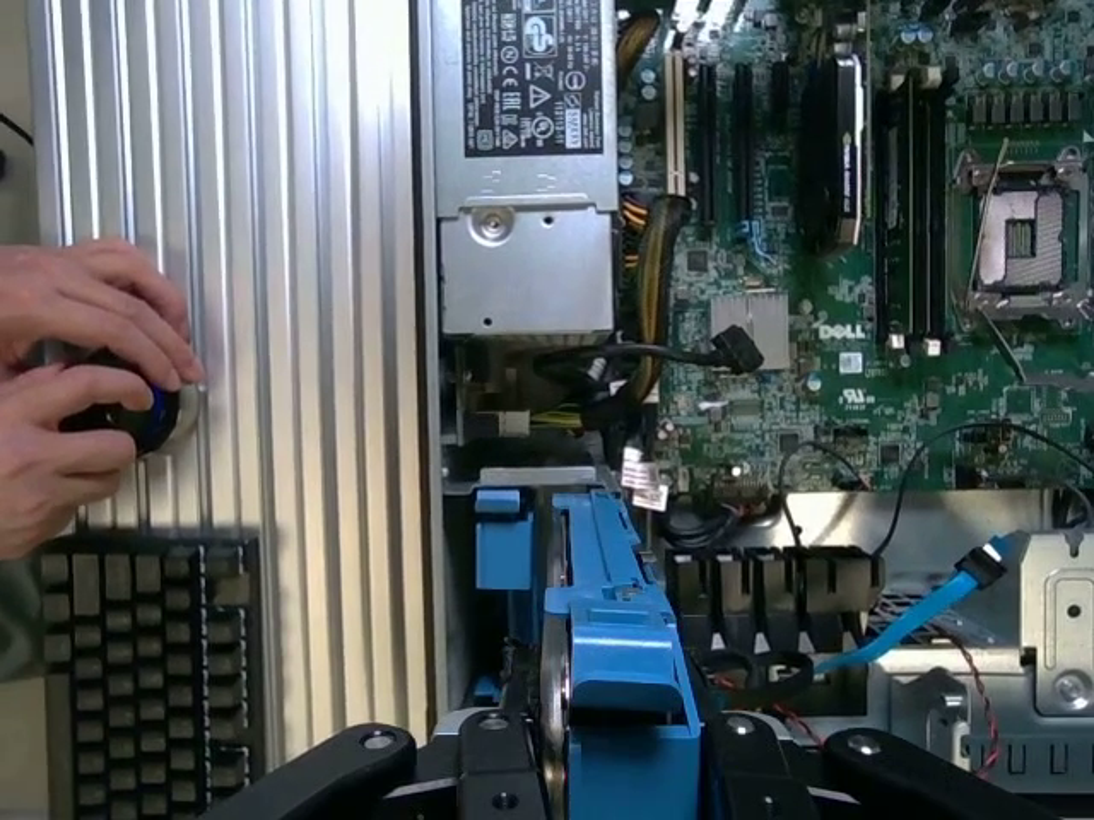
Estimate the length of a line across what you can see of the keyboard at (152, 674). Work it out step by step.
Physical span ≈ 12.4 cm
Edge pixels: (46, 678), (260, 671)
Span in the image = √((260 − 46)² + (678 − 671)²) = 214 px
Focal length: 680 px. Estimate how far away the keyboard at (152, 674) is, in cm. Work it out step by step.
Distance = focal length × physical span / span in the image = 680 × 12.4 / 214 = 39.4 cm
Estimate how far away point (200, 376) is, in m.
0.41
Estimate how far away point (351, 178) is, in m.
0.42
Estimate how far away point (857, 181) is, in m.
0.32
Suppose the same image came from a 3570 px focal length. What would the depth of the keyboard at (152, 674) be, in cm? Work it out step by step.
Distance = focal length × physical span / span in the image = 3570 × 12.4 / 214 = 206.9 cm
